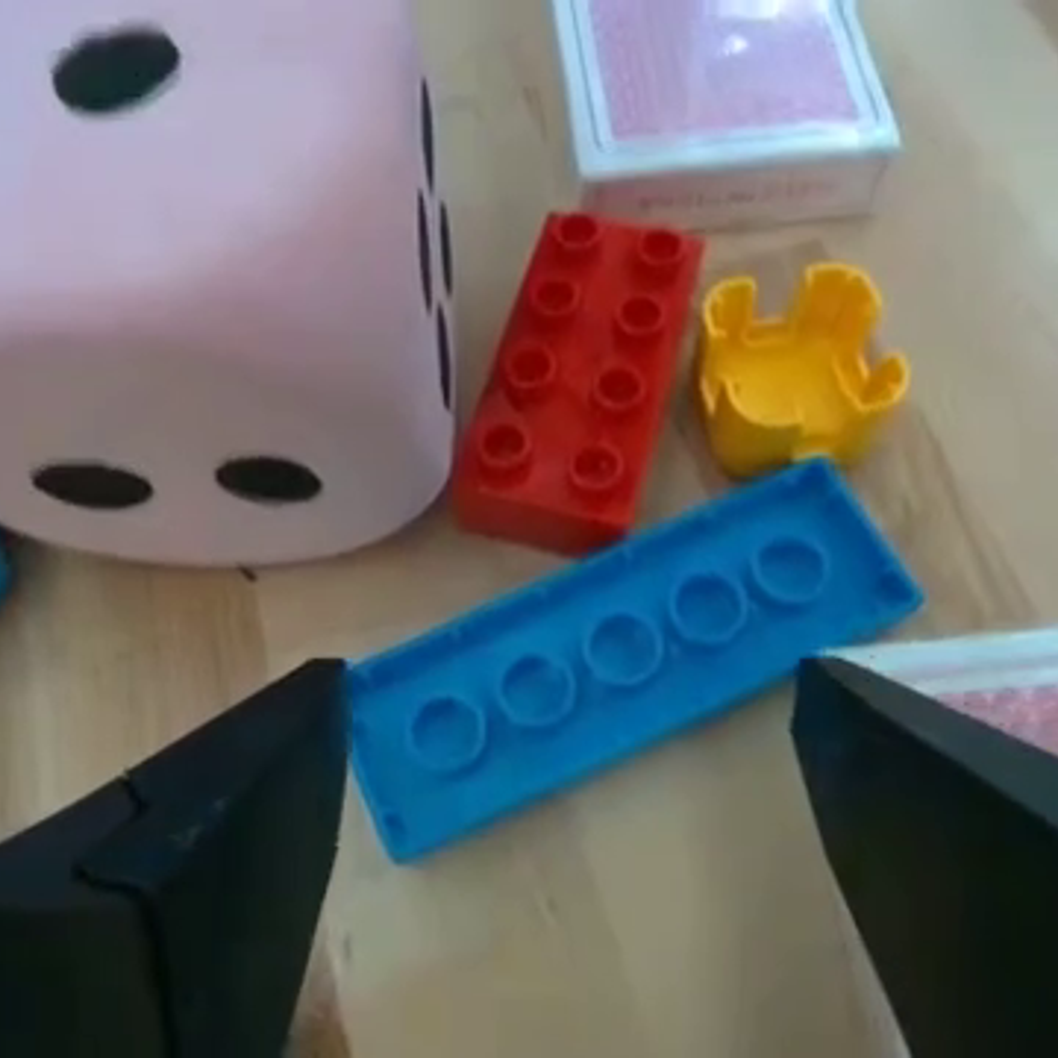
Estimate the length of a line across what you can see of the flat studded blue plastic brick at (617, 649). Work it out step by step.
True size ≈ 3.2 cm
Endpoints: (577, 563), (660, 738)
Size in the image = √((660 - 577)² + (738 - 563)²) = 194 px
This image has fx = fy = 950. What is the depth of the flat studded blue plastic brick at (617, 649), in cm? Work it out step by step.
Depth = focal length · true size / size in the image = 950 · 3.2 / 194 = 15.7 cm
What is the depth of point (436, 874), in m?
0.157
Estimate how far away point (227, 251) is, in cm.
11.5
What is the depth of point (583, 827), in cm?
15.8
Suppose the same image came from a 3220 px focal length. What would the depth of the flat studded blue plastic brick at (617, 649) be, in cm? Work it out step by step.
Depth = focal length · true size / size in the image = 3220 · 3.2 / 194 = 53.1 cm
